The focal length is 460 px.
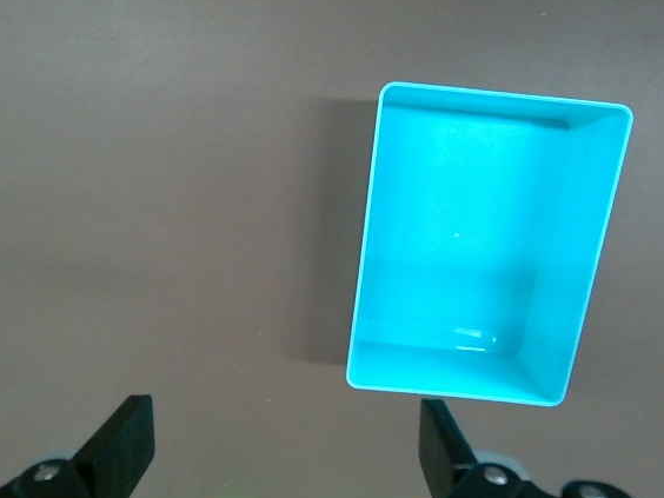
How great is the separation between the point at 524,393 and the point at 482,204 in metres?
0.224

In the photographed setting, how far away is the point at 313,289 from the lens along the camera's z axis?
584mm

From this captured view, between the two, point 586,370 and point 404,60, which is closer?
point 404,60

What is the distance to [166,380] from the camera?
24.12 inches

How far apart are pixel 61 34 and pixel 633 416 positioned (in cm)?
87.3

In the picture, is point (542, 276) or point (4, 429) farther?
point (4, 429)

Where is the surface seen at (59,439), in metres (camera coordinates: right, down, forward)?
(-0.386, 0.270, 0.633)

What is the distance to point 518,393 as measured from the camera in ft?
1.689

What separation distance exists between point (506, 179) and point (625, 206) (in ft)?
0.499

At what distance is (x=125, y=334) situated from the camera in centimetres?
59.8

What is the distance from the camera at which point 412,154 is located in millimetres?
547

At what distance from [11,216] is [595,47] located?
73.3 centimetres

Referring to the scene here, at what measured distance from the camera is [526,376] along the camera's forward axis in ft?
1.849

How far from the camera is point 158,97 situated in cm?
53.1

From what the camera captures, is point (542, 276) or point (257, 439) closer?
point (542, 276)

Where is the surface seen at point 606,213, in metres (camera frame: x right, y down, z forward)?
(0.274, -0.035, 0.458)

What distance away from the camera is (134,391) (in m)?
0.616
